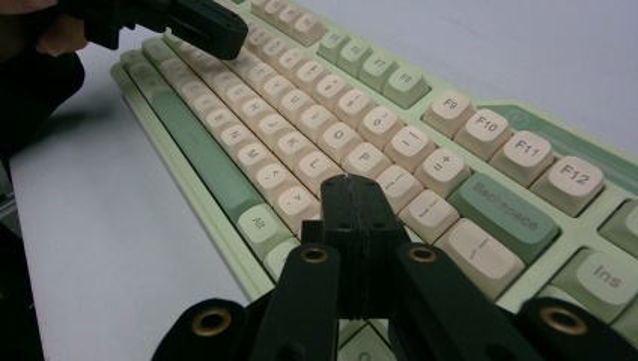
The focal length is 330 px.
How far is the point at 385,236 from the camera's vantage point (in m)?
0.075

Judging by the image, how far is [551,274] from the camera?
11.3cm

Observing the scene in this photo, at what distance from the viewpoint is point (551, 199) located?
125 millimetres

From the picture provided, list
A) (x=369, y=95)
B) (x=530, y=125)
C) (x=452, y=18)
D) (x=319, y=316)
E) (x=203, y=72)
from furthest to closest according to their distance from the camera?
(x=452, y=18) > (x=203, y=72) > (x=369, y=95) > (x=530, y=125) > (x=319, y=316)

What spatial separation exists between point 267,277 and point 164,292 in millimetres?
65

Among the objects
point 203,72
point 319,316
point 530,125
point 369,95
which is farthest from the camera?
point 203,72

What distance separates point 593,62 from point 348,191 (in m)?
0.203

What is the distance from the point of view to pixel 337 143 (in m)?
0.156

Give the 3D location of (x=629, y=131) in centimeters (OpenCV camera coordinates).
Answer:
(15.9, -2.5, 16.6)

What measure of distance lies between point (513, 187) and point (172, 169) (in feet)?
0.545

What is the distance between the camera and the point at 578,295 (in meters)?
0.104

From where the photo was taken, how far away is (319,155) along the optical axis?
15.5cm

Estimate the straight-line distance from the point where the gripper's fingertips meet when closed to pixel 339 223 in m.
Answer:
0.034

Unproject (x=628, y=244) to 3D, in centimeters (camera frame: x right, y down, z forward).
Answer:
(10.6, 2.2, 11.1)

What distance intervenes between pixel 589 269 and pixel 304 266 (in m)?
0.100

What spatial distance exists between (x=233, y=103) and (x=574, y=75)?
202mm

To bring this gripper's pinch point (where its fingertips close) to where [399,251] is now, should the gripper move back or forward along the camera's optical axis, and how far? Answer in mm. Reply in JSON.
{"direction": "back", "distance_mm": 43}

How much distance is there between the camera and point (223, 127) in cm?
18.0

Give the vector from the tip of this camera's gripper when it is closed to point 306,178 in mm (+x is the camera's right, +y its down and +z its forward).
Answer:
(-14, -7, 38)

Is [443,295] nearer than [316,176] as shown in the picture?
Yes

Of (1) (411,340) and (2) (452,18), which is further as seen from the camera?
(2) (452,18)

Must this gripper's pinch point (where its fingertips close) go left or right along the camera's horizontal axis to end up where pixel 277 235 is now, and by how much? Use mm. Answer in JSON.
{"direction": "left", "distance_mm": 26}

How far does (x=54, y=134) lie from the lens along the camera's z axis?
9.92 inches

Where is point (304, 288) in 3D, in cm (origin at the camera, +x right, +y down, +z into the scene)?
(-0.2, 2.0, 5.9)

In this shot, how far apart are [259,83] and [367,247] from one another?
0.148 m

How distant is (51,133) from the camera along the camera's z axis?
9.98 inches

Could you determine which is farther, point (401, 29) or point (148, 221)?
point (401, 29)
